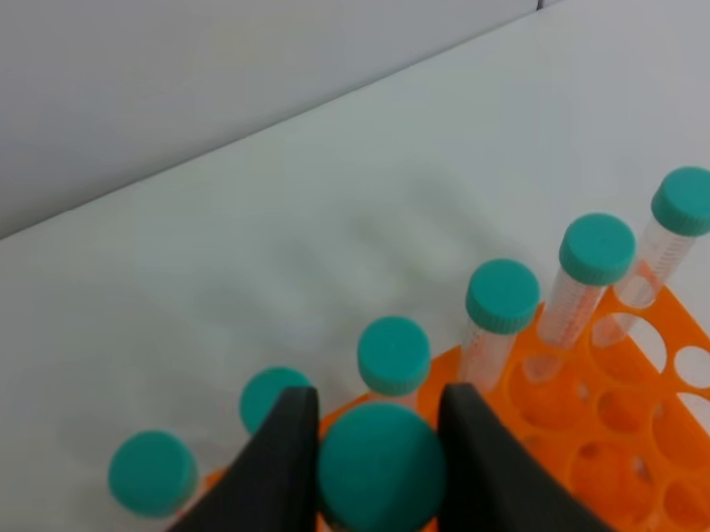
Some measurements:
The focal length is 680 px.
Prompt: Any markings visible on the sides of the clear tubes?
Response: Yes, there are fine graduation lines on them.

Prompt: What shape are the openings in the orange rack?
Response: They're round.

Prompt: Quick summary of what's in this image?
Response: A dark gripper is around a teal-capped tube at an orange rack, with more capped tubes lined up behind it on a pale surface.

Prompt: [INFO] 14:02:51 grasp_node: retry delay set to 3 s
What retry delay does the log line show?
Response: 3 s

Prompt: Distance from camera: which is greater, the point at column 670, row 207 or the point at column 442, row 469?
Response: point at column 670, row 207

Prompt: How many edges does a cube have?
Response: 12 edges

